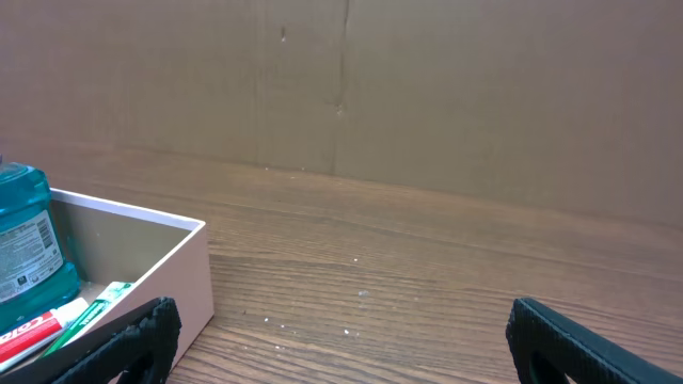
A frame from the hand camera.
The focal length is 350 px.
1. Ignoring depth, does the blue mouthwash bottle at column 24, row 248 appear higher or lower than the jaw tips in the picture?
In the picture, the blue mouthwash bottle at column 24, row 248 appears higher than the jaw tips.
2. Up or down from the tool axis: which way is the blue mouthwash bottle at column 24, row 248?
Move down.
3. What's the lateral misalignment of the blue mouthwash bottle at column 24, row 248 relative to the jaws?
Looks like 9.8 inches to the left.
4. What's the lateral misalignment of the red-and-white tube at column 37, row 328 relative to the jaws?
Looks like 9.3 inches to the left.
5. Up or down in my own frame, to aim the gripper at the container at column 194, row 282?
The gripper should go down.
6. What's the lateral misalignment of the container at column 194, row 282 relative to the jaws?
Looks like 4.6 inches to the left.
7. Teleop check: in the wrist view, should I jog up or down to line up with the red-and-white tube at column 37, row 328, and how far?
Approximately 5.5 inches down.
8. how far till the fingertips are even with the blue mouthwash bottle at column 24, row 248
Approx. 6.0 inches.
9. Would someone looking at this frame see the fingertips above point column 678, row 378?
Yes.
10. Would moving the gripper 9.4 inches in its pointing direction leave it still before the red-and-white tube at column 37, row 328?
no
